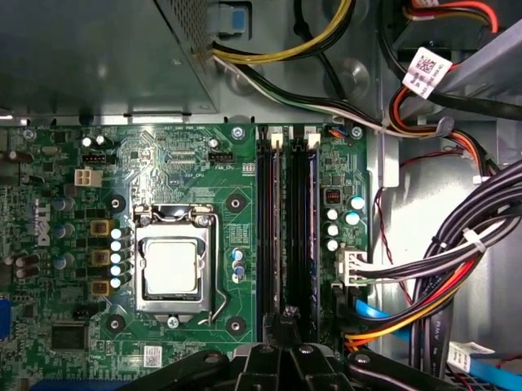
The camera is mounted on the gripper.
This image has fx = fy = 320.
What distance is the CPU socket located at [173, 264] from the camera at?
approximately 19.4 centimetres
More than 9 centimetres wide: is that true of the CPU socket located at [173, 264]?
no
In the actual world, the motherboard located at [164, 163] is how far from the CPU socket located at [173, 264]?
approximately 6.2 centimetres
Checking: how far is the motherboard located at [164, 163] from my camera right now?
approximately 20.1 centimetres
